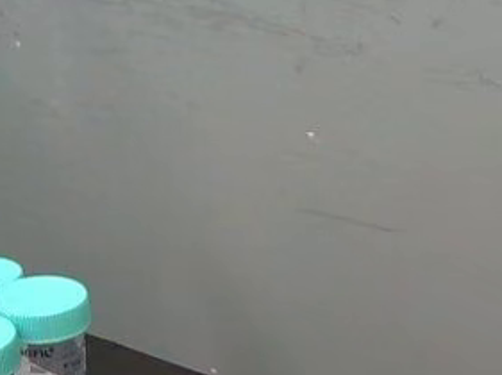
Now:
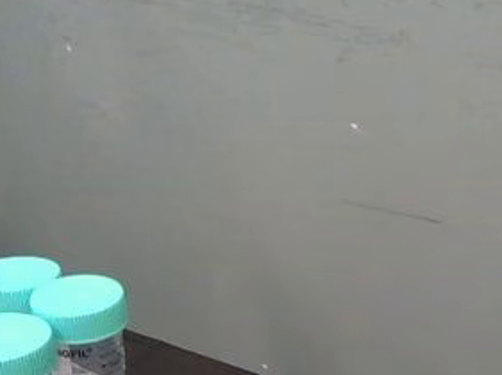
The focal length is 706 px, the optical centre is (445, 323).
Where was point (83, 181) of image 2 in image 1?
[29, 179]
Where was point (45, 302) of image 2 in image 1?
[9, 302]
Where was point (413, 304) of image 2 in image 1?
[365, 311]
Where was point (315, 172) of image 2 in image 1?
[270, 178]
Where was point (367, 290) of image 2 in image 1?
[319, 296]
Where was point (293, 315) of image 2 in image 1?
[245, 319]
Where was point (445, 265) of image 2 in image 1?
[398, 273]
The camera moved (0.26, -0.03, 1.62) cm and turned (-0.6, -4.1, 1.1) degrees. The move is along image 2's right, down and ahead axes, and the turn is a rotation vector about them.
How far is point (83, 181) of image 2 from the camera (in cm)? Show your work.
In image 1: (29, 179)
Lens distortion: small
With the camera's turn undone = (29, 179) rotated by (0.6, 4.1, -1.1) degrees = (91, 184)
Disparity in x = 91 − 83 = 8 px, too small to triangulate
Depth ≈ 95.5 cm
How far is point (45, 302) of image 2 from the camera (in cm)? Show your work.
In image 1: (9, 302)
Lens distortion: small
With the camera's turn undone = (9, 302) rotated by (0.6, 4.1, -1.1) degrees = (75, 303)
Disparity in x = 75 − 45 = 30 px
Pixels from centre = 75 − 445 = -370 px
Depth = (focal length × move right − pixels from centre × move ahead) ÷ disparity = (706 × 0.26 − (-370) × 1.62) ÷ 30 = (183.56 − (-599.4)) ÷ 30 = 782.96 ÷ 30 = 26.1 cm
